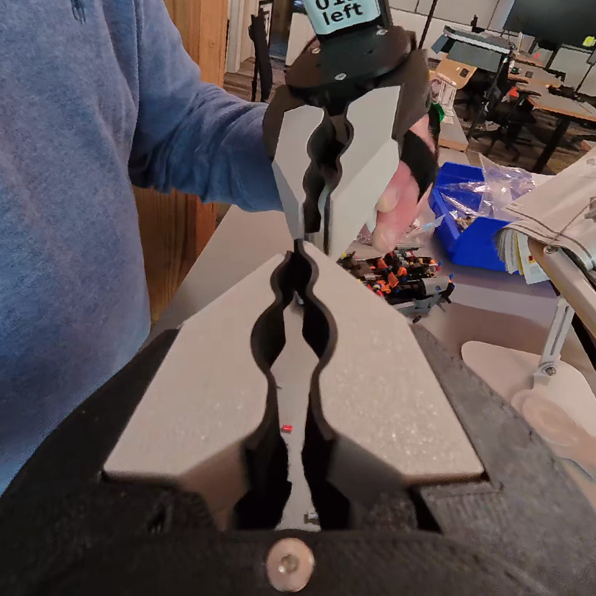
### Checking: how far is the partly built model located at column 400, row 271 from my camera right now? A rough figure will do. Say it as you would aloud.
fifty-seven centimetres

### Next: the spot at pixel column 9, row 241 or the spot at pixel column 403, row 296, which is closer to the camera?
the spot at pixel column 9, row 241

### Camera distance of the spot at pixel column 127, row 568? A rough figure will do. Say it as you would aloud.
five centimetres

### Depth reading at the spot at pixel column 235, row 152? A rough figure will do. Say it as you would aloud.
thirty-five centimetres

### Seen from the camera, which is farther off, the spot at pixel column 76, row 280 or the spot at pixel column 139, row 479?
the spot at pixel column 76, row 280

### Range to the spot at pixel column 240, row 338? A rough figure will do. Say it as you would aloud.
nine centimetres

